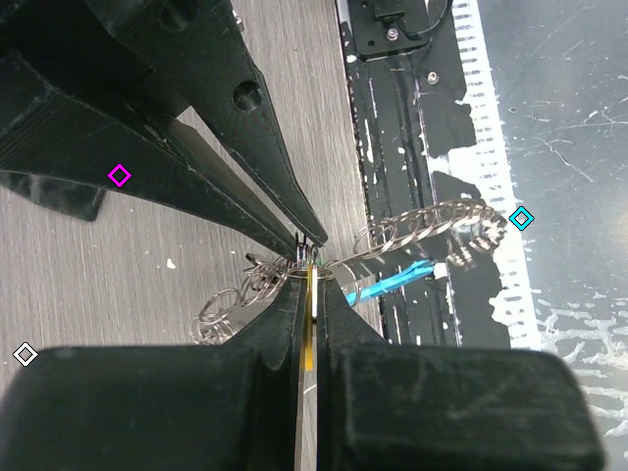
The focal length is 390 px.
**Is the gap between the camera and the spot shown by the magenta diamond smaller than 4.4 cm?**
No.

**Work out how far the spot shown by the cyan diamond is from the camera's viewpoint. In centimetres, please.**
33.6

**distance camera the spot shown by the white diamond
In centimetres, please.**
37.9

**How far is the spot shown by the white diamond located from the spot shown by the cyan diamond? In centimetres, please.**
49.1

